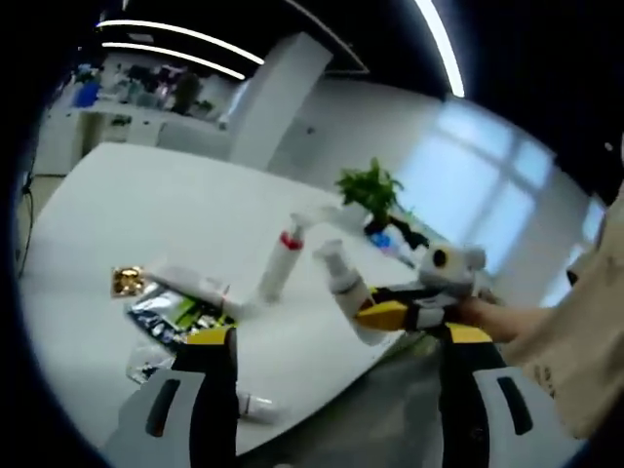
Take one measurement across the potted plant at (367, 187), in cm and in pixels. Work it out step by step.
Physical size ≈ 32.1 cm
Opposite edges: (354, 169), (389, 216)
Apparent size = √((389 - 354)² + (216 - 169)²) = 59 px
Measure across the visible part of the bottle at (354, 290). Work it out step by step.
Physical size ≈ 3.2 cm
Opposite edges: (336, 301), (366, 284)
Apparent size = √((366 - 336)² + (301 - 284)²) = 34 px
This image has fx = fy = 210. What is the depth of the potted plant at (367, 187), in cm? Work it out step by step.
Distance = focal length · physical size / apparent size = 210 · 32.1 / 59 = 114.3 cm
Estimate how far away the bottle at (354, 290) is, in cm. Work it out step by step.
Distance = focal length · physical size / apparent size = 210 · 3.2 / 34 = 19.8 cm
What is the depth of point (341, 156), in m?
2.74
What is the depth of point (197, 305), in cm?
26.3
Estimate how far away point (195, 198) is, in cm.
52.8
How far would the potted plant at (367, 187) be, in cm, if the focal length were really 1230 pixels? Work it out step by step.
Distance = focal length · physical size / apparent size = 1230 · 32.1 / 59 = 669.2 cm
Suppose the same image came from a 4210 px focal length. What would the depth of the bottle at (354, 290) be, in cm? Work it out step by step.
Distance = focal length · physical size / apparent size = 4210 · 3.2 / 34 = 396.2 cm
